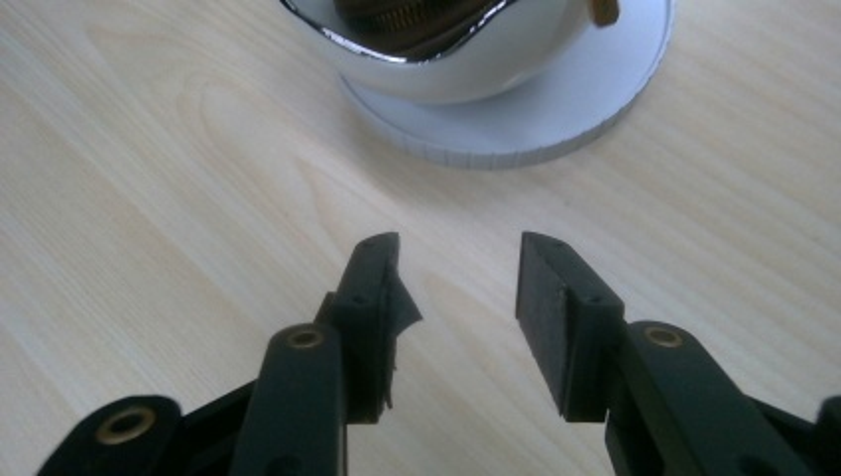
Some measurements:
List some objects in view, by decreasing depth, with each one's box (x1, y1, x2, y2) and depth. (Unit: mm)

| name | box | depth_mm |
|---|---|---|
| white round coaster | [341, 0, 674, 169] | 189 |
| white ceramic bowl | [280, 0, 589, 103] | 128 |

